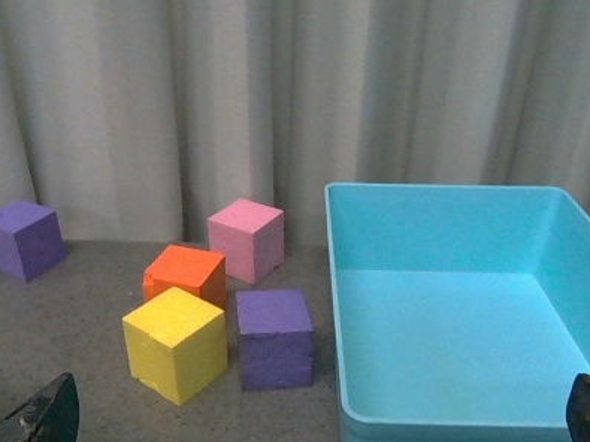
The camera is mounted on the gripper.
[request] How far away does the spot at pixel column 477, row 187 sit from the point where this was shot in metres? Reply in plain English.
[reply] About 0.62 meters.
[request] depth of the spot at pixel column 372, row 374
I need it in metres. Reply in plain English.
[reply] I'd estimate 0.50 meters.
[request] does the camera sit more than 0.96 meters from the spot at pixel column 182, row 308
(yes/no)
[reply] No.
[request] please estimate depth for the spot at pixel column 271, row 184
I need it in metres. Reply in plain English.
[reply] Around 0.69 meters.
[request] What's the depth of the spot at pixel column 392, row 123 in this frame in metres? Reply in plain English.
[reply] It's 0.69 meters away.
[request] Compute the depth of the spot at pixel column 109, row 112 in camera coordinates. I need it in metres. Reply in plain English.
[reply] It's about 0.62 meters away.
